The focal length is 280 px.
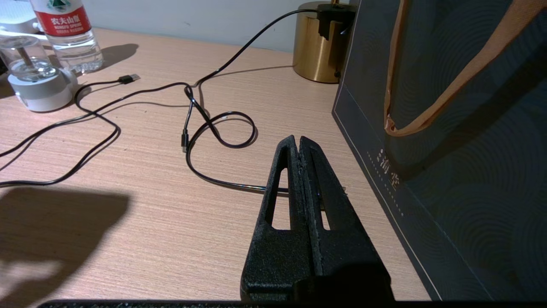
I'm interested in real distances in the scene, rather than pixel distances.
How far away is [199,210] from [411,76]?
23.8 centimetres

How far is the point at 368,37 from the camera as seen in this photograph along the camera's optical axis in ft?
0.975

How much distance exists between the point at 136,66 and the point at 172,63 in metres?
0.063

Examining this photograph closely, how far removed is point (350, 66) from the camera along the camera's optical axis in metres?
0.350

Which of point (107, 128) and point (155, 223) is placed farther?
point (107, 128)

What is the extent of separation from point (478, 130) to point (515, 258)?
0.263ft

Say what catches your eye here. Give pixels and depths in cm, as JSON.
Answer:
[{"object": "dark bag", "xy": [461, 128], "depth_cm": 19.1}]

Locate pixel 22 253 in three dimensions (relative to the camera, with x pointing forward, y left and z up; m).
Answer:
(0.244, 0.223, -0.088)

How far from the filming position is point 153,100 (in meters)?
0.427

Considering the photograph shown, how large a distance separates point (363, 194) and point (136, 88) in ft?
1.262

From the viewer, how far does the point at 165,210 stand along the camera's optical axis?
0.285 metres

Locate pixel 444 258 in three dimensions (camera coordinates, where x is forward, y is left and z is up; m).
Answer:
(0.221, -0.138, -0.084)

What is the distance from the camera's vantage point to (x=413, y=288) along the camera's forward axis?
9.67 inches

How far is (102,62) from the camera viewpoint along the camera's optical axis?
487mm

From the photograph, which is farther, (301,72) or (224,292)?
(301,72)

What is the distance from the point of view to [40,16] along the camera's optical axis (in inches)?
15.86

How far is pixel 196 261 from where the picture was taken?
0.818 ft
